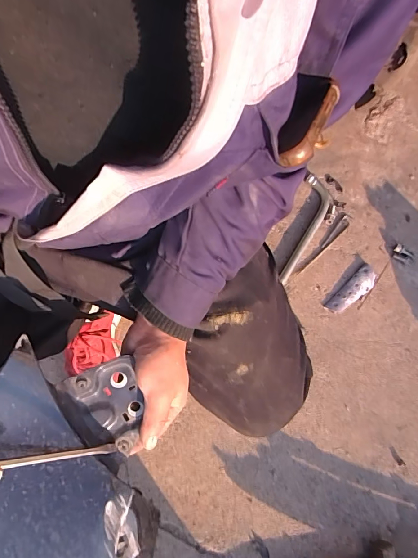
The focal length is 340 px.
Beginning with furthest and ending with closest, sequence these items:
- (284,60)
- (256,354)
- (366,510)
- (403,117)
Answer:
1. (403,117)
2. (366,510)
3. (256,354)
4. (284,60)

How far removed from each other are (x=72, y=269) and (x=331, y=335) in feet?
1.802

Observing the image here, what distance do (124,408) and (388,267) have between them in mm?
678

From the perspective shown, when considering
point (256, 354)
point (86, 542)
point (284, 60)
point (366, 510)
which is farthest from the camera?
point (366, 510)

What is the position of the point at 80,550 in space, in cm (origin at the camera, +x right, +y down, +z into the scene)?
(-12.0, 25.6, 30.1)

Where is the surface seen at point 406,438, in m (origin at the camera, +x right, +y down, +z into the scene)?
(0.406, 0.328, 0.626)

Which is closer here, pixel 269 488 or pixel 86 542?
pixel 86 542

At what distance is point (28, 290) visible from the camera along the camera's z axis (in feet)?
1.344

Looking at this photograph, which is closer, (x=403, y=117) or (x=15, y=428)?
(x=15, y=428)

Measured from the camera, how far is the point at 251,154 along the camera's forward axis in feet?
0.709

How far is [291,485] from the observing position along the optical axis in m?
0.616

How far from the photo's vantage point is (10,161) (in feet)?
0.685

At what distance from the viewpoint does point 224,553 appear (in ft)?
1.922

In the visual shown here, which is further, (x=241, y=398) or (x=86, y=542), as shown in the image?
(x=241, y=398)

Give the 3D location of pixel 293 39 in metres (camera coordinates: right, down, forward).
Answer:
(0.043, -0.115, 0.183)

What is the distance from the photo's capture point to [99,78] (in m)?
0.221

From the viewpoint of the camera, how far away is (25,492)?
304 mm

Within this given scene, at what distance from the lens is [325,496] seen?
0.605 meters

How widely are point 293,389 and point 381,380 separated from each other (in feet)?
1.186

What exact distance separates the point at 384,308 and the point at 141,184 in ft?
2.243

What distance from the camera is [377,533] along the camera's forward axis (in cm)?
56.9

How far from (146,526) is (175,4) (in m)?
0.432

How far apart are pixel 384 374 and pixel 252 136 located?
2.167 ft
